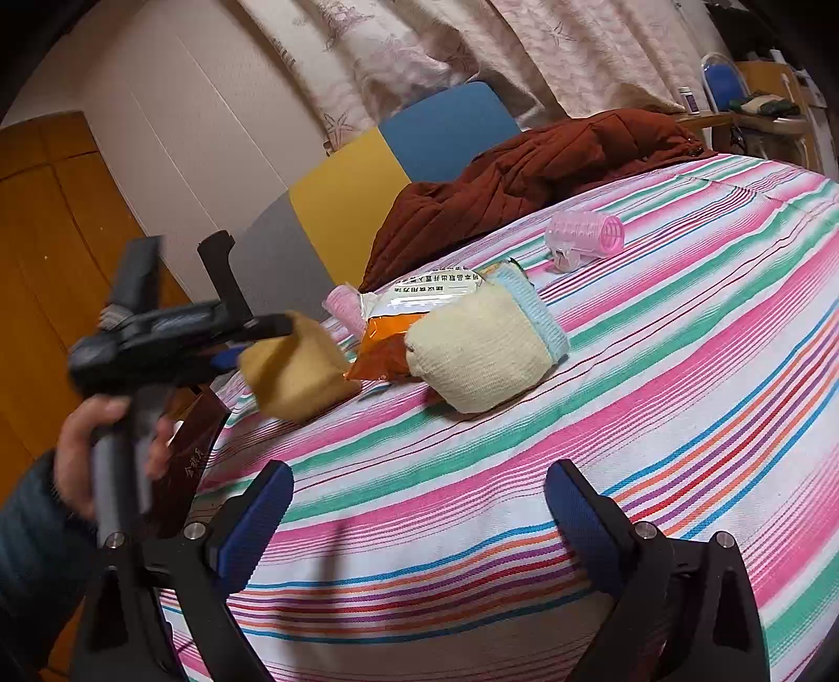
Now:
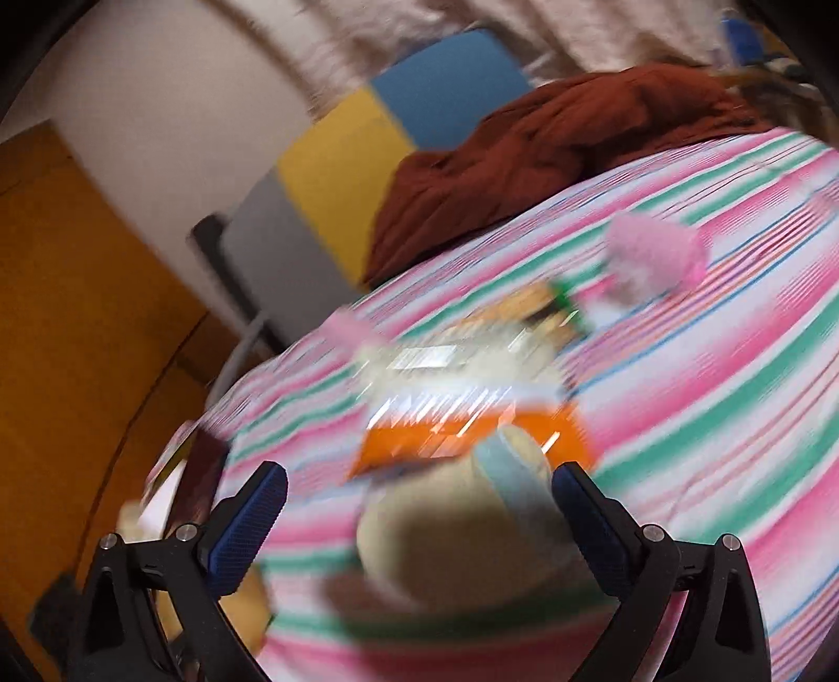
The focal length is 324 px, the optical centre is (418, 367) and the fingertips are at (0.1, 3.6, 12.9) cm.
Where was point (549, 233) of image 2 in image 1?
[514, 239]
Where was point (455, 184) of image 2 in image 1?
[444, 205]
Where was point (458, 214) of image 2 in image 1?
[444, 228]
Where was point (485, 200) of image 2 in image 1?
[467, 217]
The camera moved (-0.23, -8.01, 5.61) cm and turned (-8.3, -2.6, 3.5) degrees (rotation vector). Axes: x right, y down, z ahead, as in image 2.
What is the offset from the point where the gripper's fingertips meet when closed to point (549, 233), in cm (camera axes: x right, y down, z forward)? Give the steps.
Same point in image 1: (514, 239)
Lens distortion: significant, but it mostly cancels in the depth
Without the rotation = (514, 239) rotated by (8.3, 2.6, -3.5) degrees = (528, 172)
Parallax in y = 172 − 233 = -61 px
Pixels from centre = 172 − 367 = -195 px
Depth = (focal length × move down − pixels from centre × move ahead) ÷ parallax = (324 × (-8.01) − (-195) × 5.61) ÷ (-61) = (-2595.24 − (-1093.95)) ÷ (-61) = -1501.29 ÷ (-61) = 24.6 cm
Right of the camera ≈ 11.4 cm
Down from the camera ≈ -11.7 cm
From the fingertips = (right, down, depth) − fingertips = (11.4, -11.7, 24.6) − (0.1, 3.6, 12.9) = (11.3, -15.3, 11.7) cm
Would the fingertips close on that exact spot? no
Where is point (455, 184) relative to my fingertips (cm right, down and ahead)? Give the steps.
Same point in image 1: (444, 205)
Lens distortion: significant, but it mostly cancels in the depth
Without the rotation = (444, 205) rotated by (8.3, 2.6, -3.5) degrees = (449, 138)
Parallax in y = 138 − 184 = -46 px
Pixels from centre = 138 − 367 = -229 px
Depth = (focal length × move down − pixels from centre × move ahead) ÷ parallax = (324 × (-8.01) − (-229) × 5.61) ÷ (-46) = (-2595.24 − (-1284.69)) ÷ (-46) = -1310.55 ÷ (-46) = 28.5 cm
Right of the camera ≈ 3.8 cm
Down from the camera ≈ -18.4 cm
From the fingertips = (right, down, depth) − fingertips = (3.8, -18.4, 28.5) − (0.1, 3.6, 12.9) = (3.7, -22.0, 15.6) cm
Would the fingertips close on that exact spot? no
